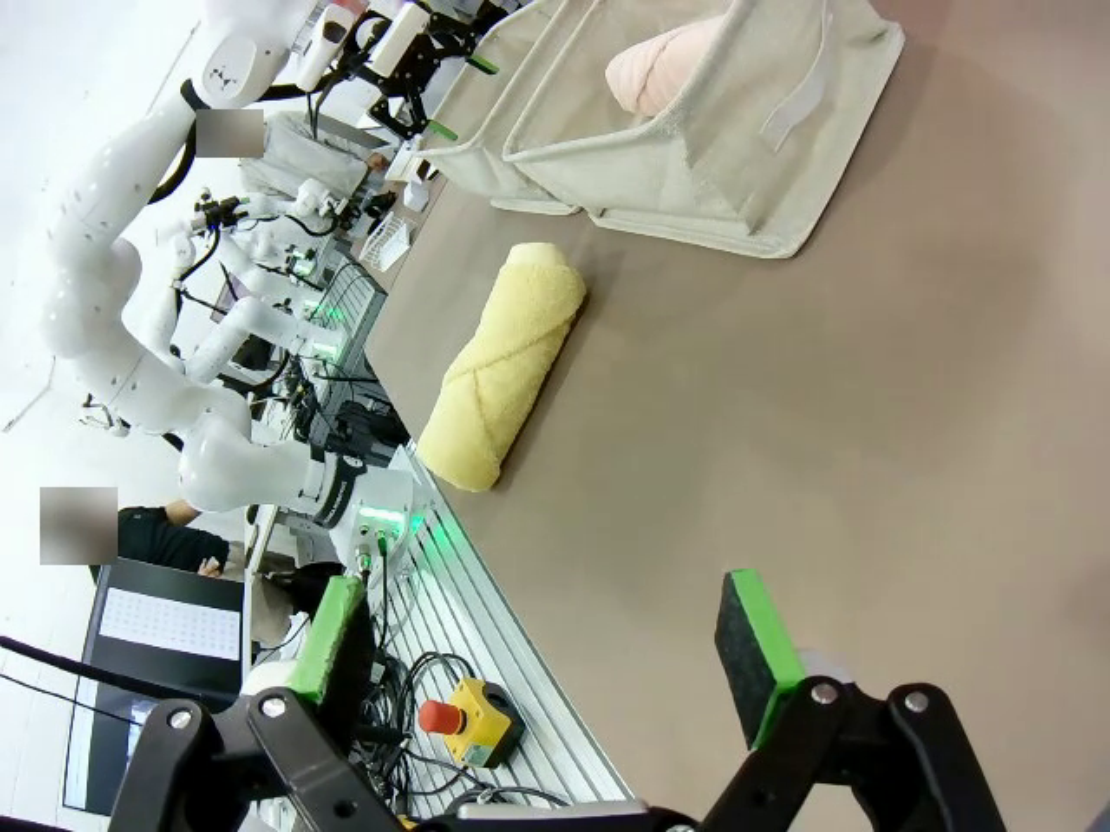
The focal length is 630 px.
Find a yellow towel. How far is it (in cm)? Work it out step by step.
Pixel: (503, 364)
Opposite edges: (444, 481), (559, 250)
Apparent size = sqrt((559 - 444)^2 + (481 - 250)^2) = 258 px
Real size: about 22.1 cm
Distance = focal length * real size / apparent size = 630 * 22.1 / 258 = 54.0 cm
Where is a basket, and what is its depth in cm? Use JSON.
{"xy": [729, 172], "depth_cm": 33.1}
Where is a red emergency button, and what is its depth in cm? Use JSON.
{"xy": [455, 715], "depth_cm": 62.3}
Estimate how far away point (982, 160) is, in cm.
27.2
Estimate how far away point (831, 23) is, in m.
0.324
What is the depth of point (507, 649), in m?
0.716
